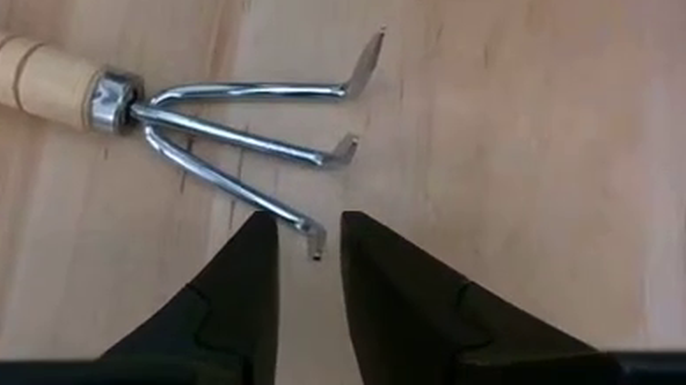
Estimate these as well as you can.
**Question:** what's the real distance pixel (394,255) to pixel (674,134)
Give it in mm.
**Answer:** 79mm.

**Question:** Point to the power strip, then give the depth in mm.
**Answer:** I can't spot any power strip.

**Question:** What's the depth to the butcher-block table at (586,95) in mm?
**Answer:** 132mm.

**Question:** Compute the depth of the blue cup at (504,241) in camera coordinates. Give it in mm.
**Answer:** I can't spot any blue cup.

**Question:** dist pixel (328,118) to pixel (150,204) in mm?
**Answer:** 46mm.

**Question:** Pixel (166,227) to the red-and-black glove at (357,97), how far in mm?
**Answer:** There isn't a red-and-black glove in this view.

